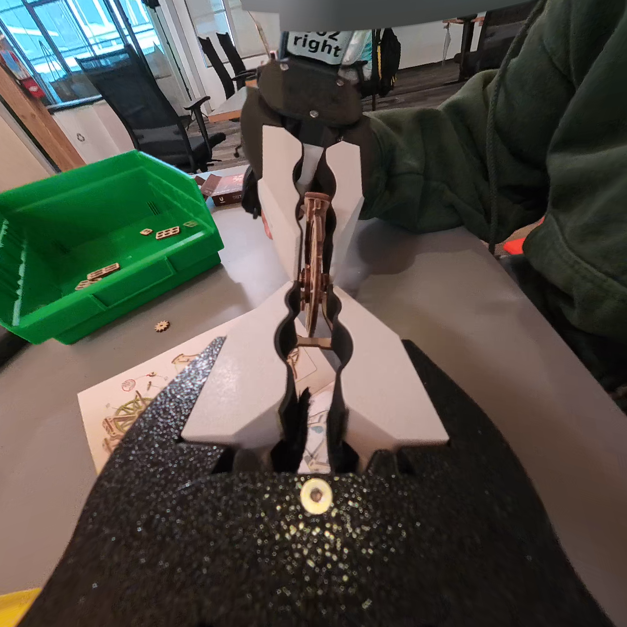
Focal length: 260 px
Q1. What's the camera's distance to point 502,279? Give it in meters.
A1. 0.246 meters

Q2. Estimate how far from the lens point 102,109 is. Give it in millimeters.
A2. 3221 millimeters

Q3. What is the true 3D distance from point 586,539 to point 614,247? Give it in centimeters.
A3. 15.1 centimeters

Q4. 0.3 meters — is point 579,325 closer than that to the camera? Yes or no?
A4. Yes

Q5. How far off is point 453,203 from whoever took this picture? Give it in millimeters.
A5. 283 millimeters

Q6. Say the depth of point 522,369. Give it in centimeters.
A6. 18.5 centimeters

